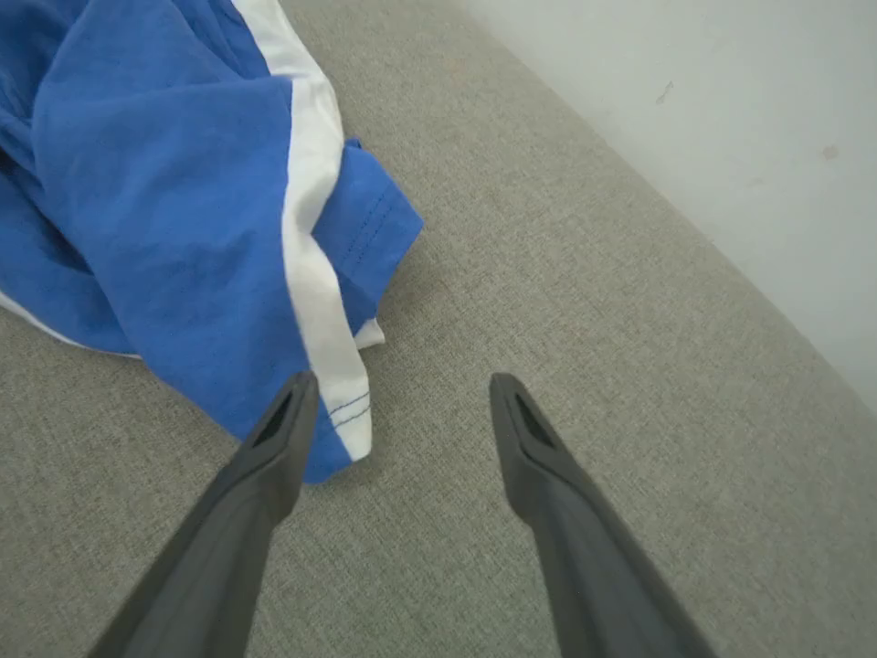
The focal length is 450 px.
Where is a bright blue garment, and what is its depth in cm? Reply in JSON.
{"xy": [104, 111], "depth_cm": 14.3}
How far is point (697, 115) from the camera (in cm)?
36.0
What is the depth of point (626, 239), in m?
0.27
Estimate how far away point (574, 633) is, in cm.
6.0
